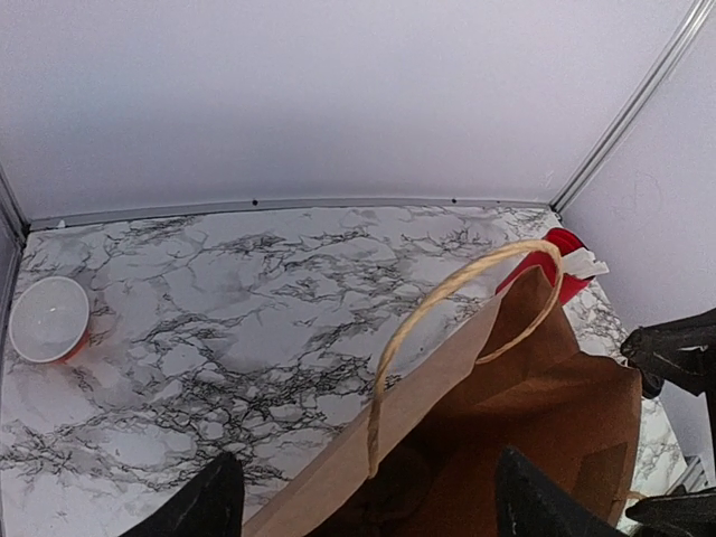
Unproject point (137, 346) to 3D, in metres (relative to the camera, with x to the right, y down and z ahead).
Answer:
(-0.289, 0.089, 0.414)

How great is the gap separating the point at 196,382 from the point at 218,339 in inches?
2.54

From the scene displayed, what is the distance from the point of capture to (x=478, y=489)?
0.972 feet

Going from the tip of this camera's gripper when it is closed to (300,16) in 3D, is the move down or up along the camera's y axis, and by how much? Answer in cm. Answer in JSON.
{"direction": "up", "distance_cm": 37.6}

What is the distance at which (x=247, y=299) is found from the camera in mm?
501

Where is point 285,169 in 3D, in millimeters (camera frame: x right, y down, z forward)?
(-129, -174, 593)

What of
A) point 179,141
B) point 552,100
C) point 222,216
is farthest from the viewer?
point 552,100

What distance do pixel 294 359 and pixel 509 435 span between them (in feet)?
0.92

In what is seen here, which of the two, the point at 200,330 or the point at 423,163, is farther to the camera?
the point at 423,163

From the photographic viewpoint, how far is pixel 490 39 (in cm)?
47.9

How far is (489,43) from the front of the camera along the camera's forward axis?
1.589 ft

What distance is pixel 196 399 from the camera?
403 mm

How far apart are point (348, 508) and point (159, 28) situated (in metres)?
0.57

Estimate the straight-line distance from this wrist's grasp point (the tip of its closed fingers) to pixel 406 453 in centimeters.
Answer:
31.8

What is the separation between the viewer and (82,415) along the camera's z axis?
341mm

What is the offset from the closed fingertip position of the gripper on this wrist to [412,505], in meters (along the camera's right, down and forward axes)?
(0.048, 0.182, 0.245)

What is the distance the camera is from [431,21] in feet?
1.44

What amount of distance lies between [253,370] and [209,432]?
0.314 feet

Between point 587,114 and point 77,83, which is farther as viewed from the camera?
point 587,114

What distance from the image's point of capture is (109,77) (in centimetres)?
36.0

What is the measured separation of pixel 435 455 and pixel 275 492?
0.18 metres

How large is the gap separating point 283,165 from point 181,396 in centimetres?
38.3

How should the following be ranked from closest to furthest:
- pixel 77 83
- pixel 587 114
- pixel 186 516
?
pixel 186 516 < pixel 77 83 < pixel 587 114

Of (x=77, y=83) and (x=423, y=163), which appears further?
(x=423, y=163)

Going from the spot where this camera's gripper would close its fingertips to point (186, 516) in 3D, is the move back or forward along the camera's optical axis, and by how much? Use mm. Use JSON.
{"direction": "back", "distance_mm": 32}

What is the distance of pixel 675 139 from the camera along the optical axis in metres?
0.58

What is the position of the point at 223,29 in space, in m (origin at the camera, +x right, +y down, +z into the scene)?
(-0.173, -0.301, 0.373)
